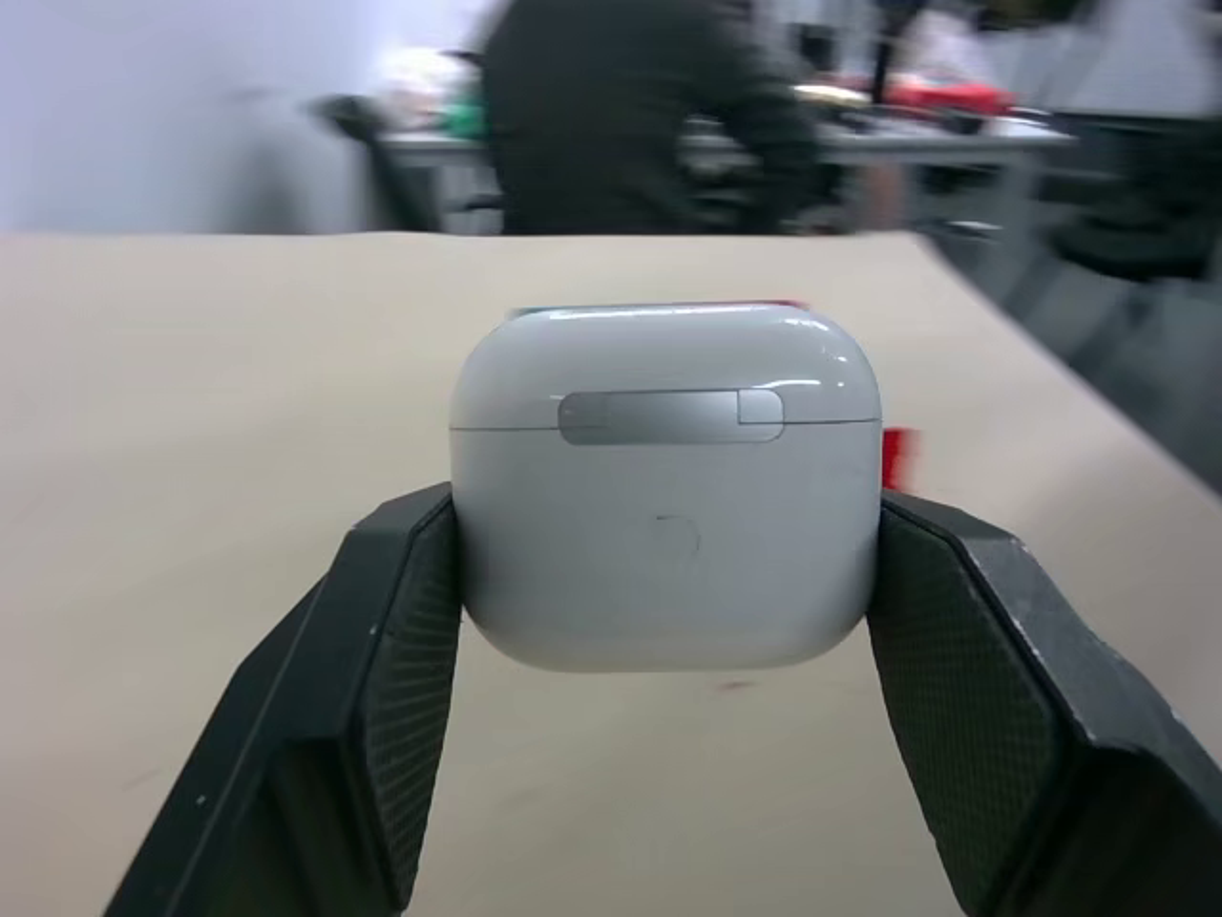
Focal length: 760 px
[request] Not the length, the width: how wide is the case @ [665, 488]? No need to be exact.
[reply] About 5 centimetres.
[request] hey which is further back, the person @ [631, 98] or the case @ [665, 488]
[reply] The person.
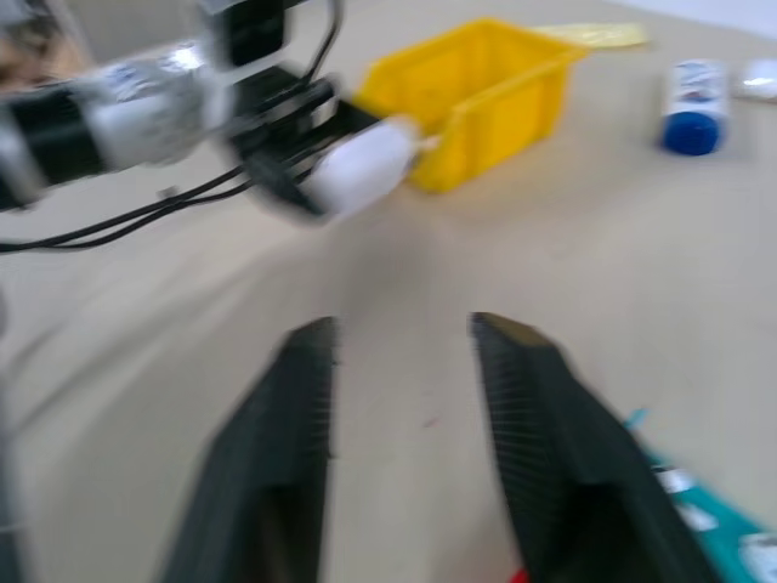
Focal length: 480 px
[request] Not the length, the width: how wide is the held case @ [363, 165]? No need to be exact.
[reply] About 3 centimetres.
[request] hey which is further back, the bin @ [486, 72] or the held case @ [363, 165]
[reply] The bin.
